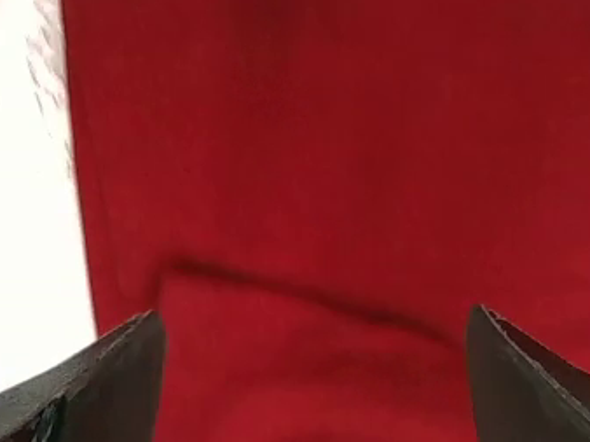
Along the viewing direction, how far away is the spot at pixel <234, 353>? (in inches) Estimated at 10.2 inches.
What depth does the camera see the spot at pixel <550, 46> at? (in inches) Approximately 8.9 inches.
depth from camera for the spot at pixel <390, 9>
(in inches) Close to 8.8 inches.
